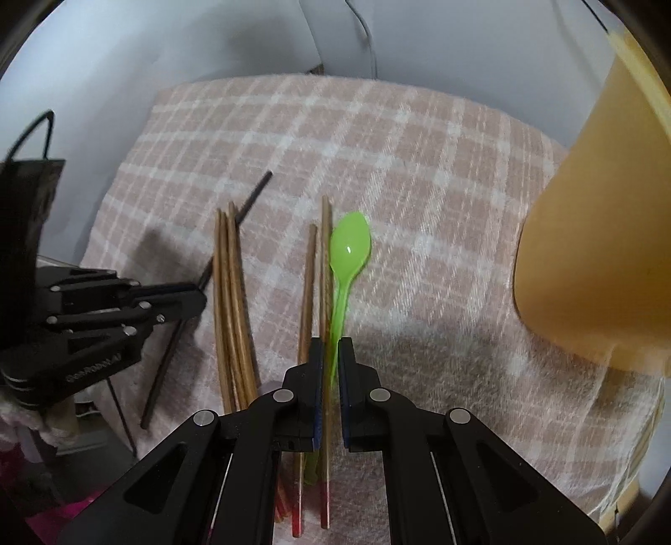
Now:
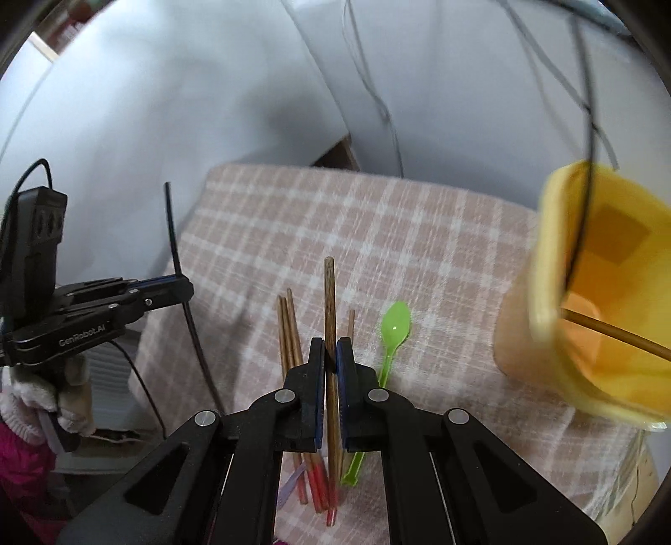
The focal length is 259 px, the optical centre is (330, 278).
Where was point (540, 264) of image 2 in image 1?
moved
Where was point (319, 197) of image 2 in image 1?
[275, 99]
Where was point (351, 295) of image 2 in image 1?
[307, 207]
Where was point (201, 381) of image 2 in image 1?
hidden
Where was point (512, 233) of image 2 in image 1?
[526, 150]
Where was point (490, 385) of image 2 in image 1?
[510, 344]
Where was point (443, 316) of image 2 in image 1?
[443, 239]
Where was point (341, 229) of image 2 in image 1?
[299, 129]
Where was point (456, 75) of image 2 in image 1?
out of view
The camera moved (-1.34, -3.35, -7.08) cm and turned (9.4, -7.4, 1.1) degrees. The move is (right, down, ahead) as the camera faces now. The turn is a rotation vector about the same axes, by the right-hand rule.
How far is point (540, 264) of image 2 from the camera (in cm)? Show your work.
In image 1: it moved, so can't triangulate
Estimated depth ≈ 7.3 cm
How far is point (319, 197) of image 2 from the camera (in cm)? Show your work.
In image 1: (275, 99)
Lens distortion: too large to triangulate
Estimated depth ≈ 28.6 cm
